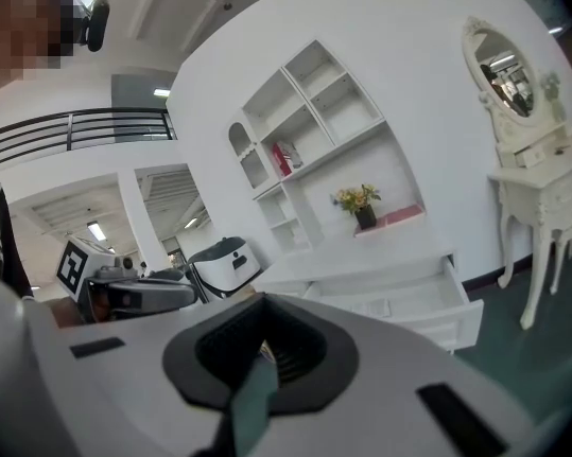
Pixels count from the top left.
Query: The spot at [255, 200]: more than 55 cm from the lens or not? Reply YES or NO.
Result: YES
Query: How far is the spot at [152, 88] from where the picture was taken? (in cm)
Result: 266.9 cm
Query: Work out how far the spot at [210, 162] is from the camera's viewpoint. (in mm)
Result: 1720 mm
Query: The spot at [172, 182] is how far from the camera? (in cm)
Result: 244.5 cm
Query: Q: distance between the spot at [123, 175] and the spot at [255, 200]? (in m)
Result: 1.745 m
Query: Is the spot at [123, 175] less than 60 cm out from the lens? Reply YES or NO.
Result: NO
